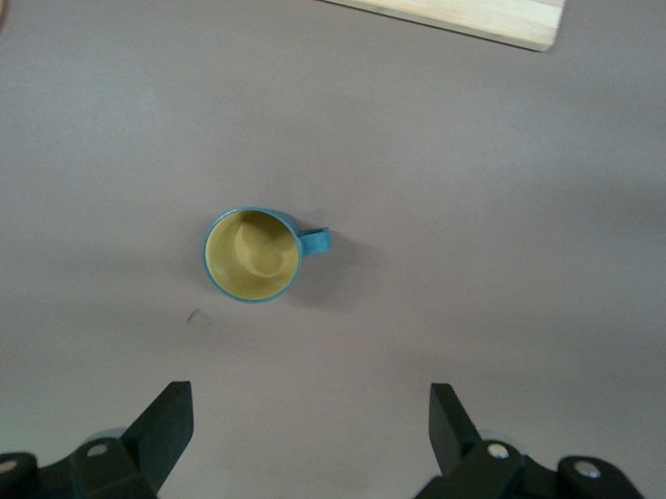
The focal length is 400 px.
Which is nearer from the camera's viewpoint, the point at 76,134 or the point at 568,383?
the point at 76,134

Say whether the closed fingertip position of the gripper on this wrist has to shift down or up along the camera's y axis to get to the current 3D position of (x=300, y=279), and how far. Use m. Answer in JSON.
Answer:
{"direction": "up", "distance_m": 0.035}

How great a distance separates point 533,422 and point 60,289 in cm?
55.1

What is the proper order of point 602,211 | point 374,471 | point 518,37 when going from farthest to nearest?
point 374,471 → point 602,211 → point 518,37

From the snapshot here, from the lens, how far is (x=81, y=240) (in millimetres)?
433

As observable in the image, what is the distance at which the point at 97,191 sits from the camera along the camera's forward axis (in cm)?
42.7

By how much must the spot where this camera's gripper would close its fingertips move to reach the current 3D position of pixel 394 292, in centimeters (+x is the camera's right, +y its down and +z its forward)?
(7.4, -2.0, 27.7)

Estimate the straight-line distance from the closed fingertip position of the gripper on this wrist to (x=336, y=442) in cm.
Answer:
33.4

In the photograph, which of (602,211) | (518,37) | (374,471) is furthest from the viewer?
(374,471)

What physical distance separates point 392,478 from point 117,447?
1.418 feet

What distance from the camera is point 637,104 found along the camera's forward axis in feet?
1.376

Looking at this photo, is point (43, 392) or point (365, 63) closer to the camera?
point (365, 63)

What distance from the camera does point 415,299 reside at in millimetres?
442

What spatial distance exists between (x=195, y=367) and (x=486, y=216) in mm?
361

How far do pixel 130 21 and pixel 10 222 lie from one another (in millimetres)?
249

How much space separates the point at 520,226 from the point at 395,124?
17.3 centimetres

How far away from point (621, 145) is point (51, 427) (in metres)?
0.705

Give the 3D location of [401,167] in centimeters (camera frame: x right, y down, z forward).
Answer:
(6.8, -9.1, 42.5)

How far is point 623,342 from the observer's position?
449 mm

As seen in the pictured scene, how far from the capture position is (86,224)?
431 millimetres

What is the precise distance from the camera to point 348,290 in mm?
440

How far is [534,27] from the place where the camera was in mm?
395

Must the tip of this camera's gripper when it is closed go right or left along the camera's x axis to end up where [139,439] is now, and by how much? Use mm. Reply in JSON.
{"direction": "left", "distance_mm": 46}

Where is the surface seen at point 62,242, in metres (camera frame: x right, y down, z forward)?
(-0.296, -0.012, 0.433)

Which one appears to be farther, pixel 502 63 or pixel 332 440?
pixel 332 440

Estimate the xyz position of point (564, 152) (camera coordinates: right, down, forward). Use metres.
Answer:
(0.242, -0.108, 0.425)

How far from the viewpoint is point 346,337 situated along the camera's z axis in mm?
446
